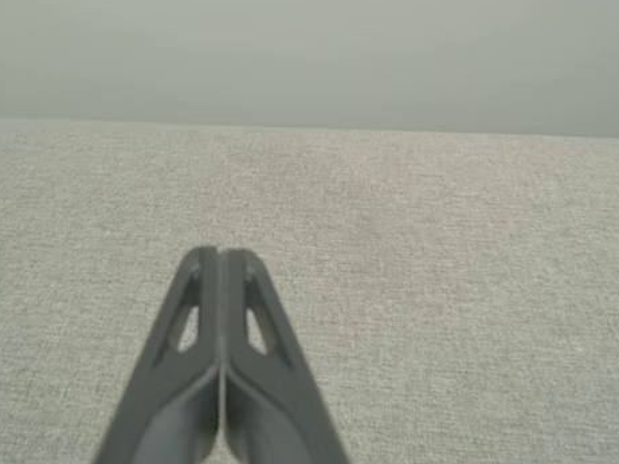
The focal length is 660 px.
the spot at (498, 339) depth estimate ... 30.1 cm
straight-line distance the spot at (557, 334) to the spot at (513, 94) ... 39.6 cm
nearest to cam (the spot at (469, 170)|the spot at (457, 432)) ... The spot at (457, 432)
